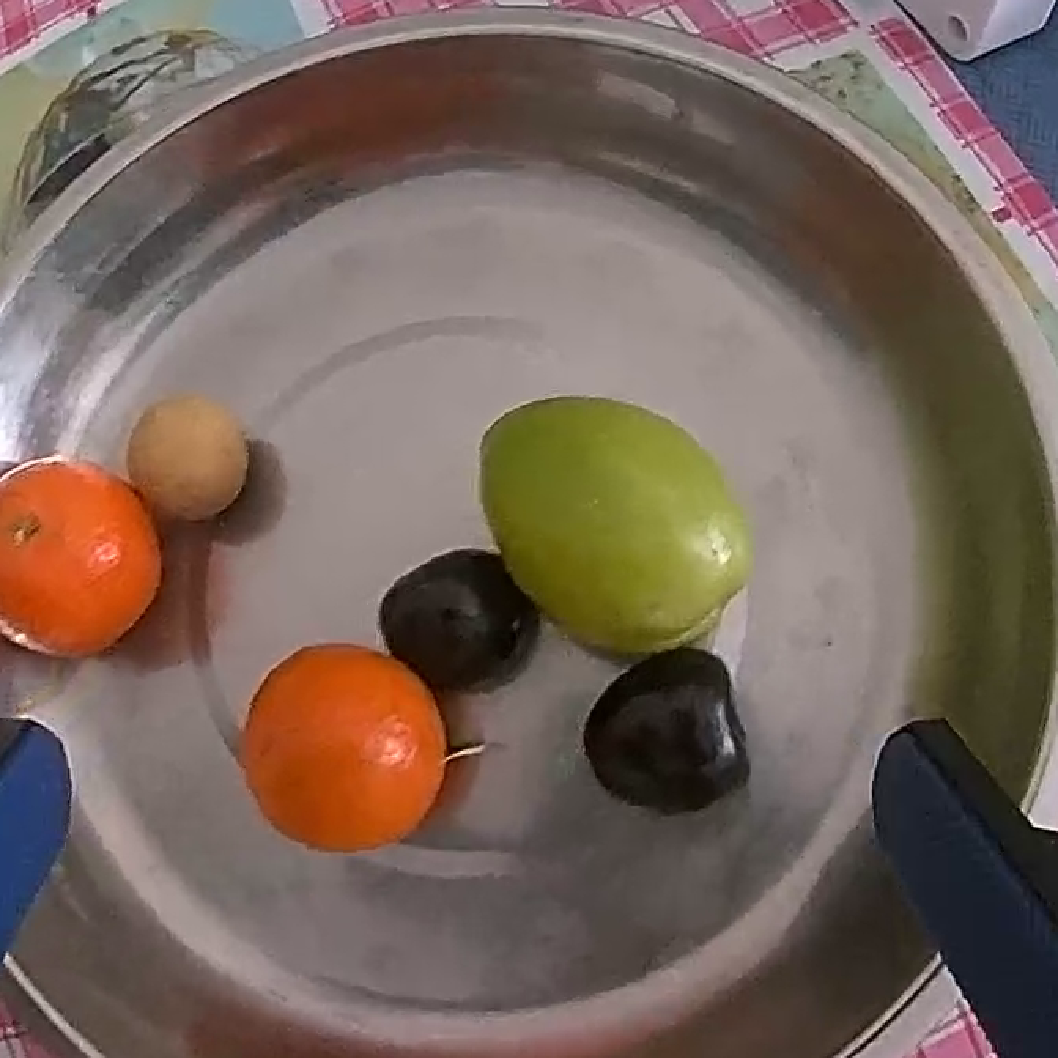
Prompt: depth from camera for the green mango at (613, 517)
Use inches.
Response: 6.0 in

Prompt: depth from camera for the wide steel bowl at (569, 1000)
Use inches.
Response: 6.2 in

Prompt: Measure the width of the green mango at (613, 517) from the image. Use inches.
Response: 1.5 in

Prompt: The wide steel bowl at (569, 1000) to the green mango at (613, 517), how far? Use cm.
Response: 9.1 cm

